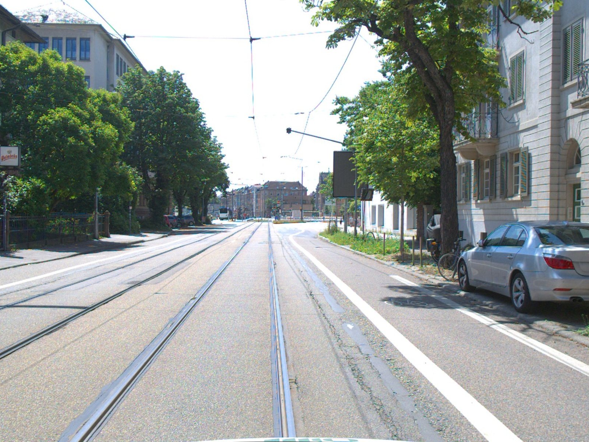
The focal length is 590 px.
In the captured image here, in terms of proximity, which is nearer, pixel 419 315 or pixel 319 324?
pixel 319 324

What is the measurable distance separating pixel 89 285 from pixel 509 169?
16.2 metres

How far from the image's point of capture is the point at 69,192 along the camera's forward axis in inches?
1355

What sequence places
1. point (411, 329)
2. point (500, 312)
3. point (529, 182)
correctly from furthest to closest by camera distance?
point (529, 182)
point (500, 312)
point (411, 329)

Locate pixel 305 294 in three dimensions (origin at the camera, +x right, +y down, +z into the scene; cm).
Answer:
(22, 140, 1201)

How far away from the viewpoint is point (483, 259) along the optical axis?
38.5 ft

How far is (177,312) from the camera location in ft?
31.5

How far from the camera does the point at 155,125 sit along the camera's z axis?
193 ft

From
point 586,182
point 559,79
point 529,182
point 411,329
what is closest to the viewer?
point 411,329

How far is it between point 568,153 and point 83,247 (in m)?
22.4

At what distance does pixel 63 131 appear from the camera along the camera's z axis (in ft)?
97.8

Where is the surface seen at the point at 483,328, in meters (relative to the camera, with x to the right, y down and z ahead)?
(2.77, 1.50, 8.79)

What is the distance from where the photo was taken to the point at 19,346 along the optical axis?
700cm

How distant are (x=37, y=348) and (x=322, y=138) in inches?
1154

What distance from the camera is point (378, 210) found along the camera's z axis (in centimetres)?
5973

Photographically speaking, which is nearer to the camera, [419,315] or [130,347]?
[130,347]

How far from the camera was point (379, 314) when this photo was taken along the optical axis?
31.8 feet

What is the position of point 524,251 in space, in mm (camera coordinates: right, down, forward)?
(3869, 492, 10092)

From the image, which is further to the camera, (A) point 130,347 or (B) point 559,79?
(B) point 559,79

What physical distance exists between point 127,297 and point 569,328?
7625 mm

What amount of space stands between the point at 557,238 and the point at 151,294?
24.5 feet

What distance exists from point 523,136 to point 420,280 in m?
9.01

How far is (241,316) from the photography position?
9.34m
